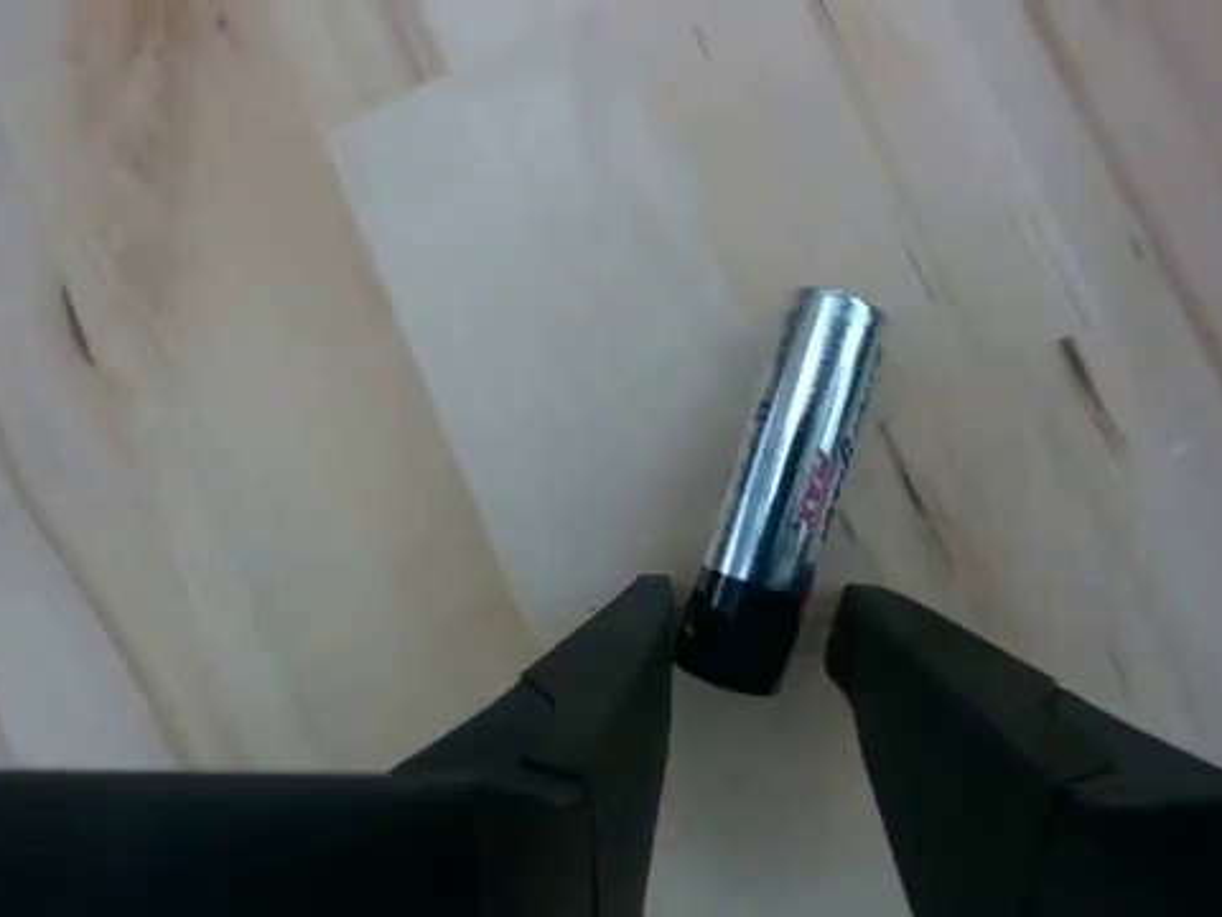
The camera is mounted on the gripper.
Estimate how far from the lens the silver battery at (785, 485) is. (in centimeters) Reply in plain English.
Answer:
Along the camera's viewing axis, the silver battery at (785, 485) is 9.5 centimeters out.
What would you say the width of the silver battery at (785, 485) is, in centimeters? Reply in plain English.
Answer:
The real-world width of the silver battery at (785, 485) is close to 1.2 centimeters.
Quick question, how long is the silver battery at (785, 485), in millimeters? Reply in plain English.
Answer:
The longest visible dimension of the silver battery at (785, 485) is 48 millimeters.
